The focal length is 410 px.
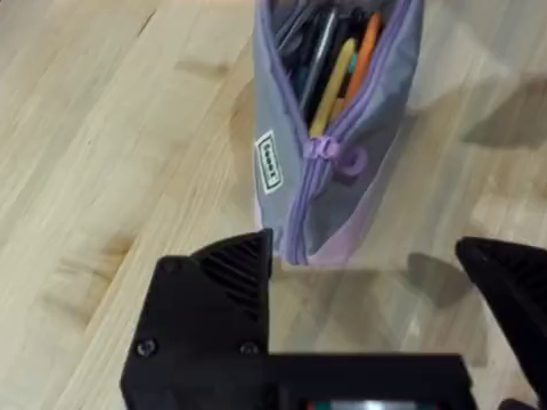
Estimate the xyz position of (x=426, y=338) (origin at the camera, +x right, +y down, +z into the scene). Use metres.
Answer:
(0.110, 0.096, 0.297)

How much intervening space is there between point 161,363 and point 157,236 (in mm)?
207

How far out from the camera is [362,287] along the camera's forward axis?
30.8cm

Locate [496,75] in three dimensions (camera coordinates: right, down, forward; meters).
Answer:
(0.185, -0.108, 0.347)

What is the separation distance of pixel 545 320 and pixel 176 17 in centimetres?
35.9

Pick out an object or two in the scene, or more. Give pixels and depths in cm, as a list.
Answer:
- pens [340,73]: 31.9 cm
- bag [333,126]: 23.8 cm

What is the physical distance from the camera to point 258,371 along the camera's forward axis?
11.1cm

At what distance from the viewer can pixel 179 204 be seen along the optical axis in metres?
0.329

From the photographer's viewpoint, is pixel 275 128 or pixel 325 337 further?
pixel 325 337

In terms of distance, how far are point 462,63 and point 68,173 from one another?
34.0 cm

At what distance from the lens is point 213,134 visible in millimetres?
344

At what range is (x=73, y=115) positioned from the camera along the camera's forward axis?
1.161 ft

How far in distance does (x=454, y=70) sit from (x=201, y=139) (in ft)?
0.720

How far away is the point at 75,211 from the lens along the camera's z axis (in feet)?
1.088

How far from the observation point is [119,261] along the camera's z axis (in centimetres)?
32.0

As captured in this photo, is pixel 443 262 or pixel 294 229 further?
pixel 443 262

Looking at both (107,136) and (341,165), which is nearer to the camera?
(341,165)

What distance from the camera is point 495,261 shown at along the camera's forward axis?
0.184 meters
